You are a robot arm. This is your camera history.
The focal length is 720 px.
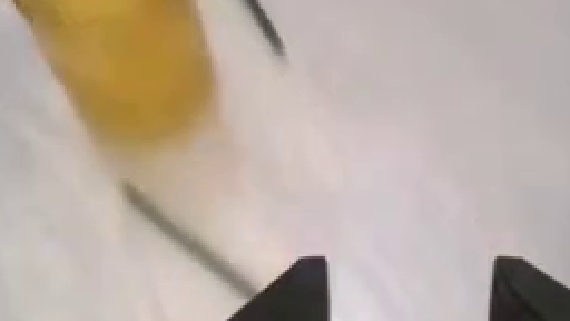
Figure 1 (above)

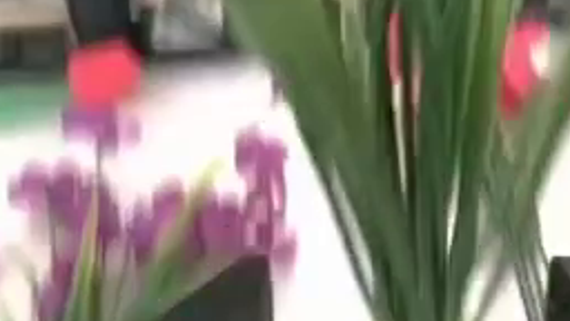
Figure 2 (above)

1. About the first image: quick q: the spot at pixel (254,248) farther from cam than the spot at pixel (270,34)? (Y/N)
N
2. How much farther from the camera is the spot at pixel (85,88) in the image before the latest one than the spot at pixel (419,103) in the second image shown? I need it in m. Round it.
0.18 metres
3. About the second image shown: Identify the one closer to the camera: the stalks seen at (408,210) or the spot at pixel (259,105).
The stalks seen at (408,210)
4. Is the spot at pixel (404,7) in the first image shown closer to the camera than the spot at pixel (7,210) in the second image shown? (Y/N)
Y
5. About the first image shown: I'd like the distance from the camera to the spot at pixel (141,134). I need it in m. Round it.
0.31 metres
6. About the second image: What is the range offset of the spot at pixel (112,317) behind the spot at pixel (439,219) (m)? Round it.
0.21 metres
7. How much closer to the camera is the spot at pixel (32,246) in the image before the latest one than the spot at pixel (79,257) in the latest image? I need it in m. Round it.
0.07 metres
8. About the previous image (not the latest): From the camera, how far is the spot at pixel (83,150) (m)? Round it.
0.31 metres
